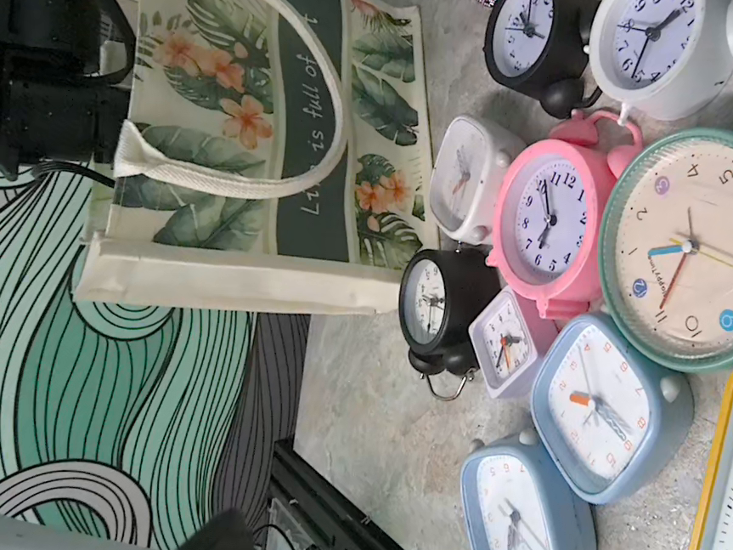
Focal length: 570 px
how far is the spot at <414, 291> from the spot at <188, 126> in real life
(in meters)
around 0.211 meters
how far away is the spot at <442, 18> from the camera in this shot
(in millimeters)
around 582 millimeters
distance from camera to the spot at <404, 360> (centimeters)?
around 59.1 centimeters
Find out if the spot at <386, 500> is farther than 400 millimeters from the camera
yes
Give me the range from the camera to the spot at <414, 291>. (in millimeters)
around 499 millimeters
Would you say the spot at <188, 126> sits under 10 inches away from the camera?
no
